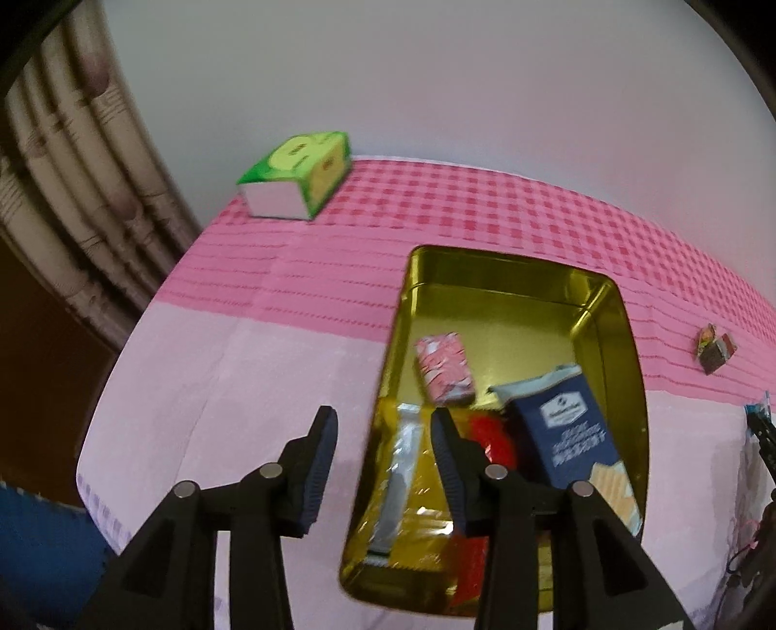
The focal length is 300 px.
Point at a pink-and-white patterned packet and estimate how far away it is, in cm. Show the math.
Position in the image: (444, 369)
Endpoints: (420, 377), (468, 365)
Size in pixels = sqrt((468 - 420)^2 + (377 - 365)^2) = 49 px
Physical size ≈ 3.2 cm
Depth = focal length * physical size / size in pixels = 300 * 3.2 / 49 = 19.6 cm
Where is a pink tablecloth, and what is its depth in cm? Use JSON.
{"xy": [291, 300], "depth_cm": 26.4}
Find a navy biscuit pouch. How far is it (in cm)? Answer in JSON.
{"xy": [568, 432], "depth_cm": 12.8}
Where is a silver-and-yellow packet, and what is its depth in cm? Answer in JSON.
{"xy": [405, 480], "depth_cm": 13.9}
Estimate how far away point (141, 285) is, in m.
0.57
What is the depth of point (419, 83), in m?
0.28
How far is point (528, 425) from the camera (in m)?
0.13
